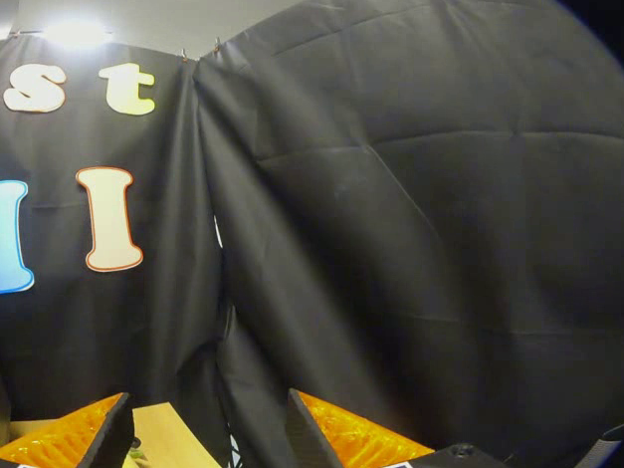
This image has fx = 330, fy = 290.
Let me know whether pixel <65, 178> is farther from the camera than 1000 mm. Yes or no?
No
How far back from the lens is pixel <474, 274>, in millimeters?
494
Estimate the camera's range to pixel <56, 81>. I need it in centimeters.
58.3
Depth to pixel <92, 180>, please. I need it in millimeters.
649
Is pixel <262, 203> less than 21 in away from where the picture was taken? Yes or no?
No
